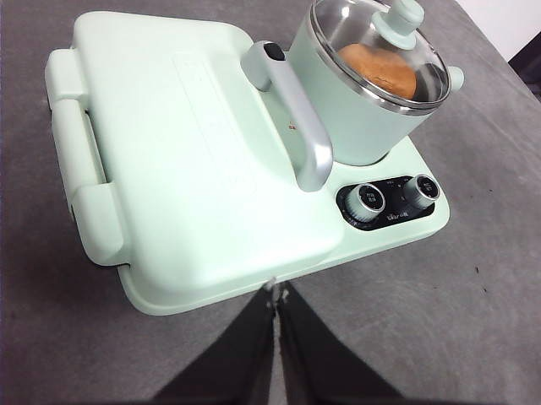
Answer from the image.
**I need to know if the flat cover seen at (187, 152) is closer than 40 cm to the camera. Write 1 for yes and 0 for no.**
1

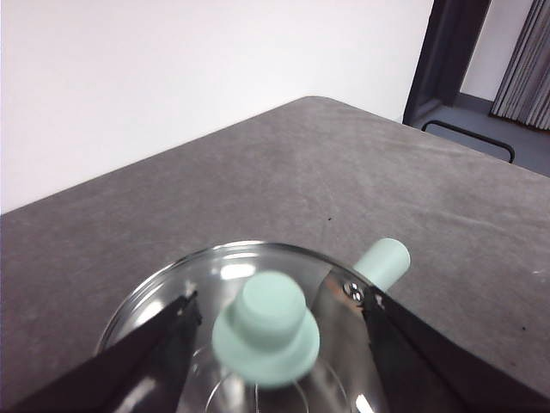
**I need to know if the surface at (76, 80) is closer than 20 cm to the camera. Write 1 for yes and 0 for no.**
0

